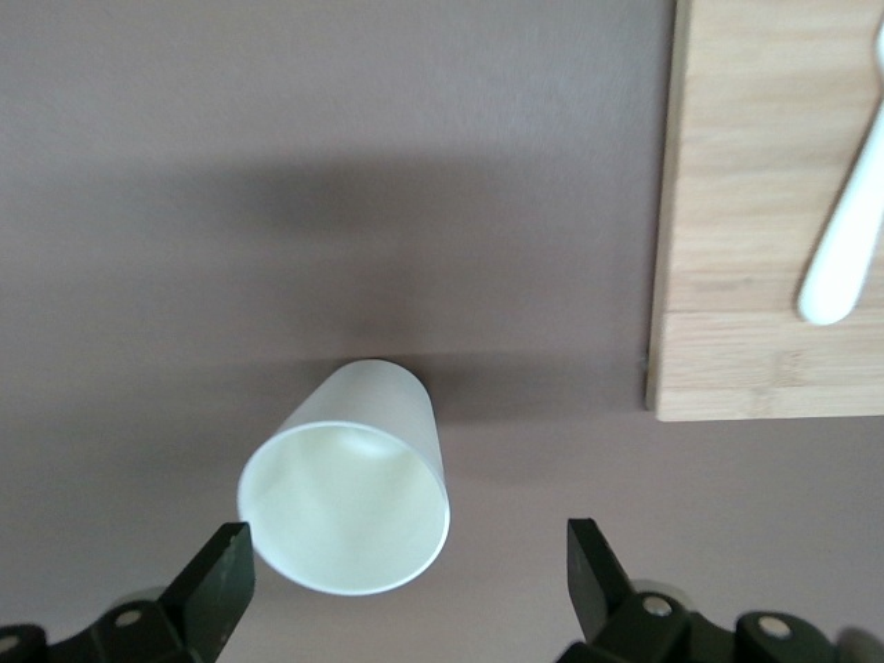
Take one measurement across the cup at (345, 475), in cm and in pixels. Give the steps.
Physical span ≈ 7.2 cm
Endpoints: (289, 418), (431, 561)
Apparent span = sqrt((431 - 289)^2 + (561 - 418)^2) = 202 px
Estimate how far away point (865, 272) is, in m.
0.221
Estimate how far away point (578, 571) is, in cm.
13.5
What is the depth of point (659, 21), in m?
0.210
